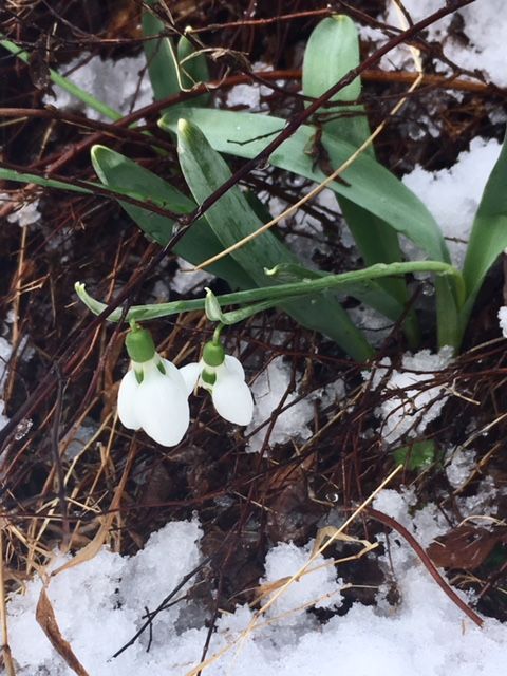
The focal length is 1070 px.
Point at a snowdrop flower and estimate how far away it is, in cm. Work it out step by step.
Location: (152, 392)
Endpoints: (132, 324), (168, 445)
Apparent span = √((168 − 132)² + (445 − 324)²) = 126 px
Real span ≈ 2.7 cm
Distance from the camera = focal length × real span / apparent span = 1070 × 2.7 / 126 = 22.9 cm
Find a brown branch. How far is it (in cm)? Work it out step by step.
Location: (426, 562)
Endpoints: (370, 507), (482, 625)
Apparent span = √((482 − 370)² + (625 − 507)²) = 163 px
Real span ≈ 4.2 cm
Distance from the camera = focal length × real span / apparent span = 1070 × 4.2 / 163 = 27.6 cm
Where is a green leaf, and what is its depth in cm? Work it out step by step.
Location: (351, 126)
Endpoints: (322, 21), (411, 344)
Apparent span = √((411 − 322)² + (344 − 21)²) = 335 px
Real span ≈ 8.6 cm
Distance from the camera = focal length × real span / apparent span = 1070 × 8.6 / 335 = 27.5 cm
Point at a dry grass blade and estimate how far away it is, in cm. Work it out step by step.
Location: (104, 526)
Endpoints: (54, 576), (133, 451)
Apparent span = √((133 − 54)² + (576 − 451)²) = 148 px
Real span ≈ 4.1 cm
Distance from the camera = focal length × real span / apparent span = 1070 × 4.1 / 148 = 29.6 cm
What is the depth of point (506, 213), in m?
0.269
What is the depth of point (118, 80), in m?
0.348
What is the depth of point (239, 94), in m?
0.337
